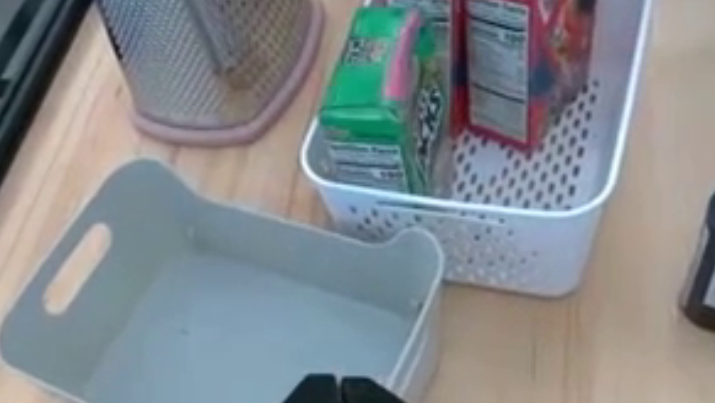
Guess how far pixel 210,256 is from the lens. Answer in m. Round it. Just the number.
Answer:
0.48
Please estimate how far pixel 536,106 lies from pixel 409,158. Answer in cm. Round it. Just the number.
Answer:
12
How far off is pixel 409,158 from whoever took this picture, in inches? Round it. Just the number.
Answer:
15
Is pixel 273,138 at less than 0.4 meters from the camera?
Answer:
no
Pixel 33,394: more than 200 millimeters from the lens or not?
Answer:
yes
